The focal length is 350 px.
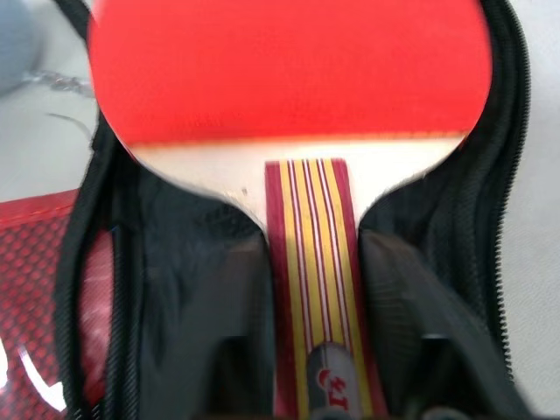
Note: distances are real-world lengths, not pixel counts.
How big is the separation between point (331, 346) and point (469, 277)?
0.206 ft

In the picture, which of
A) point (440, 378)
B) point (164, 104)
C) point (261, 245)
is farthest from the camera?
point (164, 104)

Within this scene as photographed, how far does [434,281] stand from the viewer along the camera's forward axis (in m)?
0.067

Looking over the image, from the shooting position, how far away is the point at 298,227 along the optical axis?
9.3cm

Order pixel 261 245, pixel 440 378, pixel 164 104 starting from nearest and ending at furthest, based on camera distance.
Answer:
pixel 440 378 → pixel 261 245 → pixel 164 104

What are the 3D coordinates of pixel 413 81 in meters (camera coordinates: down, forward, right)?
(-0.046, 0.122, 0.049)

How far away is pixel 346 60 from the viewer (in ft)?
0.397

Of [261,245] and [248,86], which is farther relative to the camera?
[248,86]

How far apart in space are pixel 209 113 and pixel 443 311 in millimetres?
89

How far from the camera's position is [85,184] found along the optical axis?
0.462 ft

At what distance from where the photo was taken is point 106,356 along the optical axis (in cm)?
11.6

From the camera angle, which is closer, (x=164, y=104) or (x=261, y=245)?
(x=261, y=245)

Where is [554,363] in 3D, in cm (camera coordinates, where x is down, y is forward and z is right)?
(5.5, 12.1, 9.9)

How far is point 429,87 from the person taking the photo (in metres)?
0.122

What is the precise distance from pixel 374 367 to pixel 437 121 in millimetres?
86

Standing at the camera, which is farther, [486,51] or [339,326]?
[486,51]

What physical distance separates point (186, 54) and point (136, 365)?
10.7 centimetres

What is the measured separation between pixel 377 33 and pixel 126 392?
150 millimetres

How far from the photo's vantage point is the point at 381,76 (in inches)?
4.76

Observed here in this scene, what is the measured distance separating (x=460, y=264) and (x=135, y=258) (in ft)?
0.382

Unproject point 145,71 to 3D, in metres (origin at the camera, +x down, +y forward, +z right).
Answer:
(-0.048, 0.118, -0.045)

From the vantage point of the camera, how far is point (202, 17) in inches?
4.78

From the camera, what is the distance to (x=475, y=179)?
12.3cm
